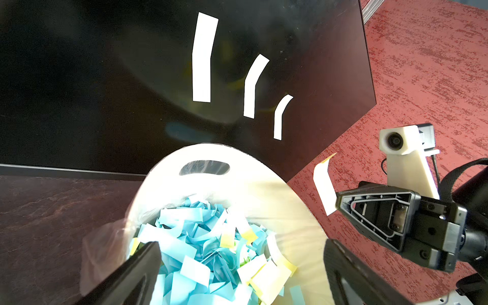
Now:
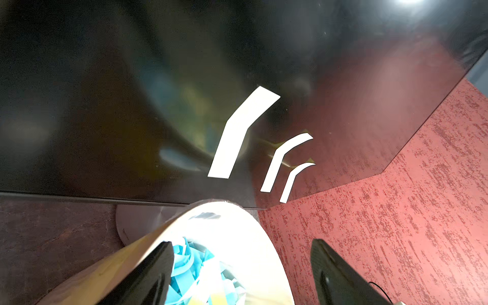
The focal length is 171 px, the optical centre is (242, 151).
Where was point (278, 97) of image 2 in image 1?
[217, 20]
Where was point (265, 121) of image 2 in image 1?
[220, 48]
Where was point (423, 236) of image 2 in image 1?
[454, 154]
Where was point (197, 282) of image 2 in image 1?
[225, 222]
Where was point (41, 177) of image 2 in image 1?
[87, 147]
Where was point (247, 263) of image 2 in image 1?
[269, 208]
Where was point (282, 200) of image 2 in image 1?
[276, 136]
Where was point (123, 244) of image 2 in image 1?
hidden
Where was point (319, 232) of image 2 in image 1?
hidden
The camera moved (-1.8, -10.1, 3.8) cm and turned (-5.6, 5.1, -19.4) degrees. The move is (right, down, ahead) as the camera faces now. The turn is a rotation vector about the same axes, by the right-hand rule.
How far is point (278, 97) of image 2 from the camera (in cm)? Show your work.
In image 1: (217, 20)
Lens distortion: small, but non-square pixels can throw off triangulation
Depth ~ 11.0 cm
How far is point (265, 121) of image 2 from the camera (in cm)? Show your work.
In image 1: (220, 48)
Lens distortion: small, but non-square pixels can throw off triangulation
Depth ~ 13.0 cm
